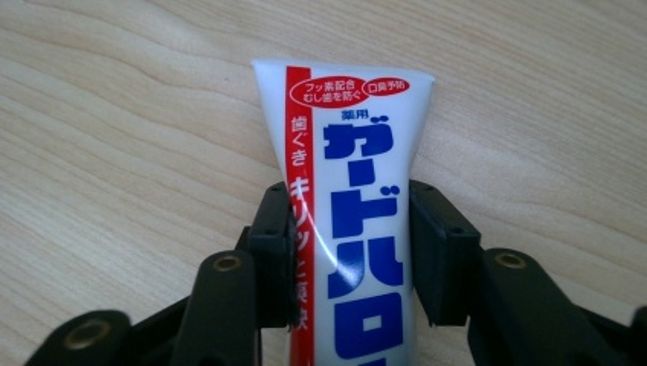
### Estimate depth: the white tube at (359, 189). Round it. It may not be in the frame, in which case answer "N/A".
8 cm

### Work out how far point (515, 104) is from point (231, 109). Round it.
11 cm

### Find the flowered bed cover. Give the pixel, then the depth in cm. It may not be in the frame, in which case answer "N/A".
N/A

